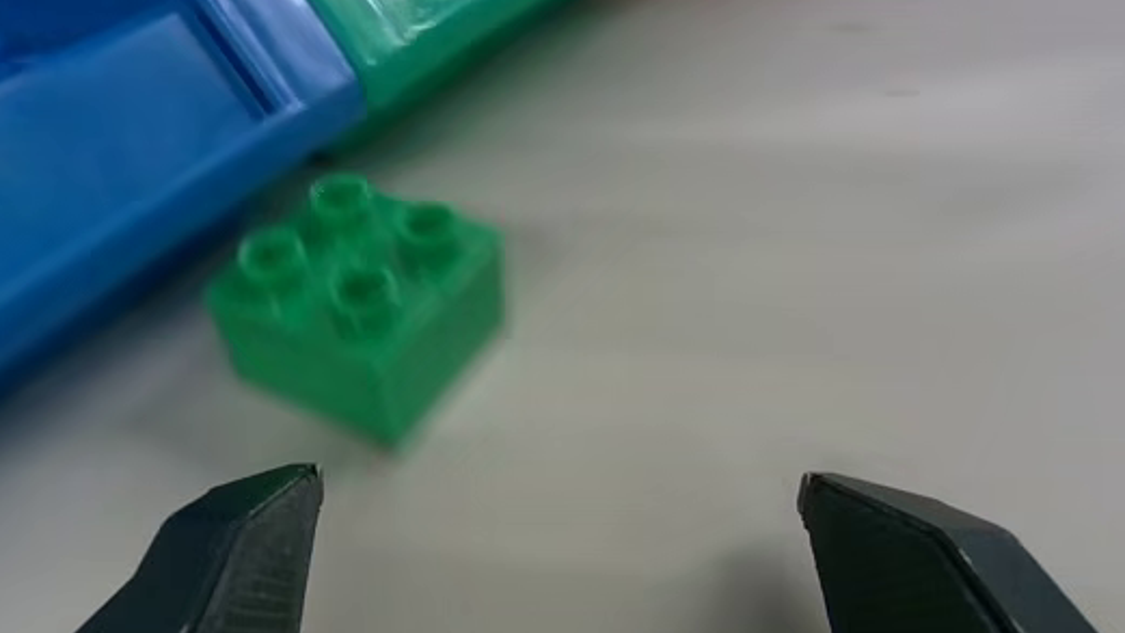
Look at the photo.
Measure the width of the green block at (359, 322) from the image. (in centimetres) Digits only.

4.0

